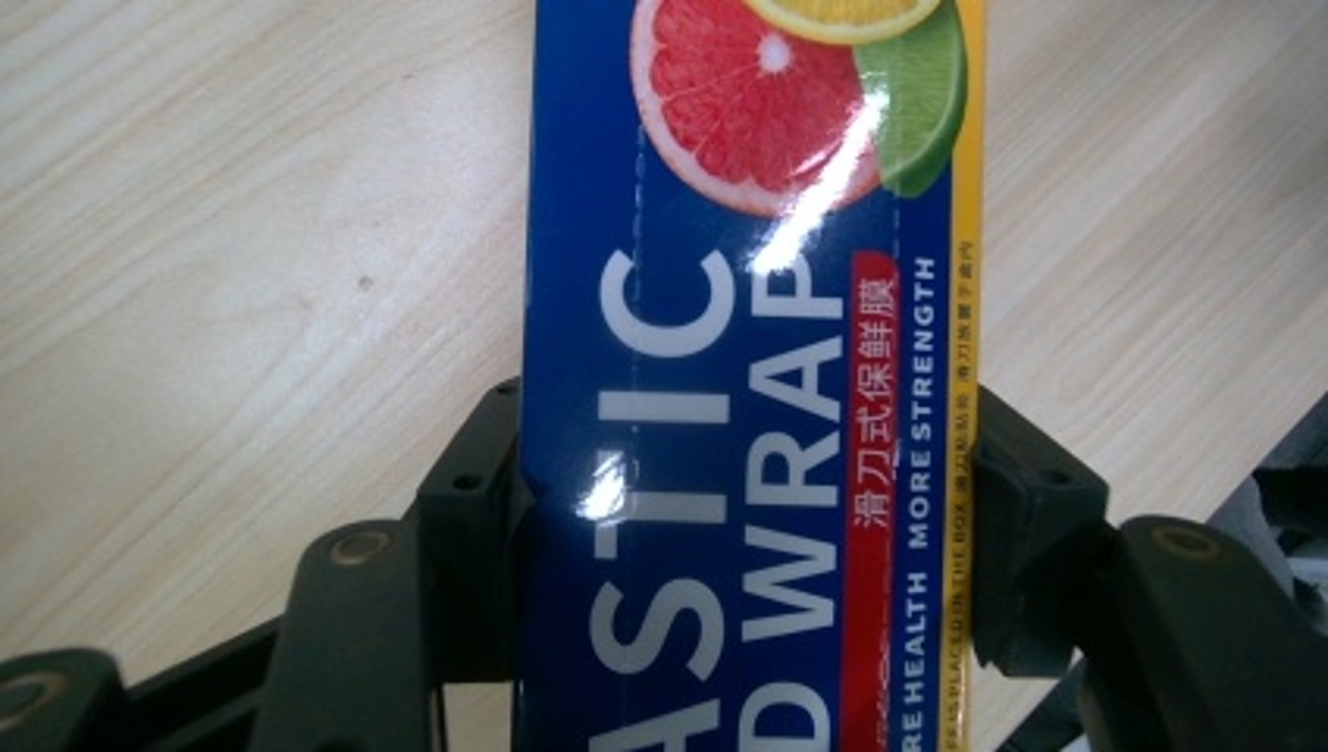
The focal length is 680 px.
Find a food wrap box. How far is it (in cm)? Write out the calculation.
Position in the image: (750, 390)
Opposite edges: (526, 370), (976, 381)
Size in pixels = sqrt((976 - 526)^2 + (381 - 370)^2) = 450 px
Real size: about 5.2 cm
Depth = focal length * real size / size in pixels = 680 * 5.2 / 450 = 7.9 cm
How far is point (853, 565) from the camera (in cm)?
7.7
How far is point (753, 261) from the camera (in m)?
0.078
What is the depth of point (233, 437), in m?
0.163
